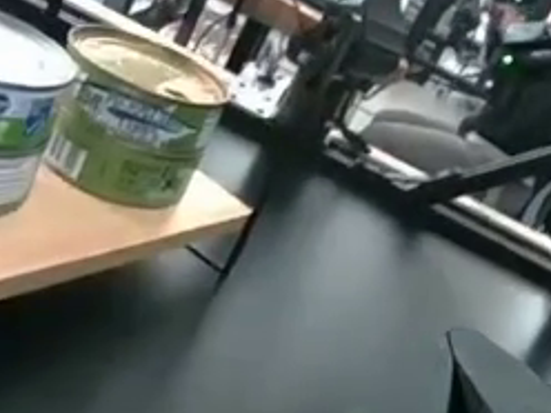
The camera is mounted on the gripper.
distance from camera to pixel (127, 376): 13.4 inches
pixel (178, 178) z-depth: 15.5 inches
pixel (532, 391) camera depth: 3.1 inches
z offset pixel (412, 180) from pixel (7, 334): 16.2 inches
